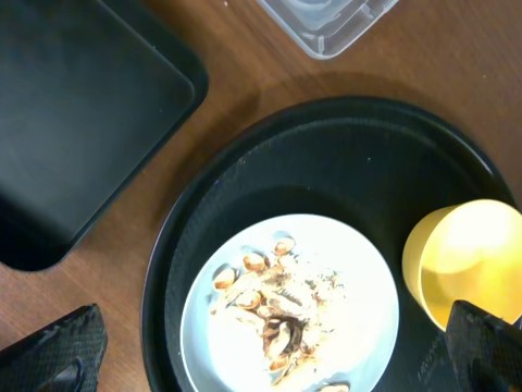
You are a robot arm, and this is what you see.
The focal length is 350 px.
Input: Someone wants to drag the white plate near (221, 357) to the black tray near (69, 85). Do they drag it right or left in the picture?
Output: left
Input: Which way, up or down in the image, would the black tray near (69, 85) have to slide to end up at the white plate near (221, 357)?
Output: down
